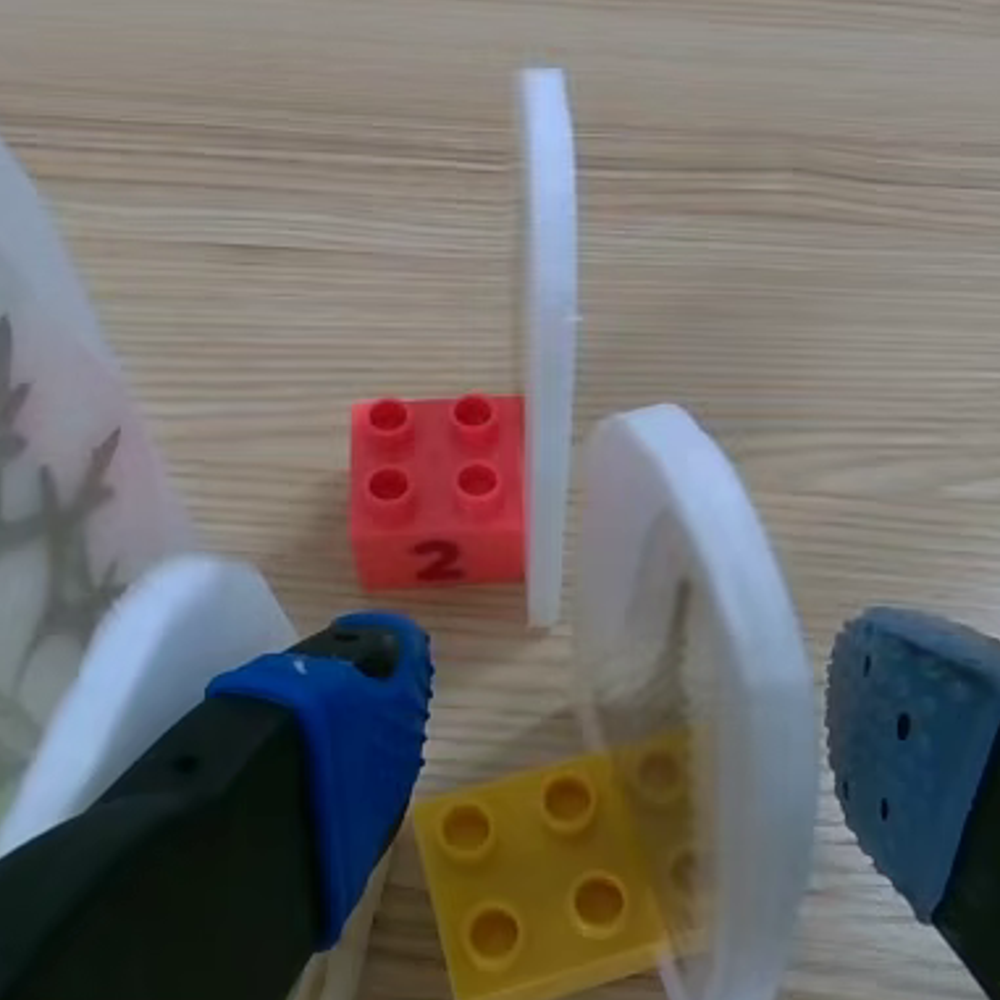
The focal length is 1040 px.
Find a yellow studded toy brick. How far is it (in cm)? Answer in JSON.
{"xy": [541, 885], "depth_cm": 14.8}
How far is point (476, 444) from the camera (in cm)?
19.3
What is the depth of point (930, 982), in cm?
16.7
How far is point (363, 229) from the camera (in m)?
0.249
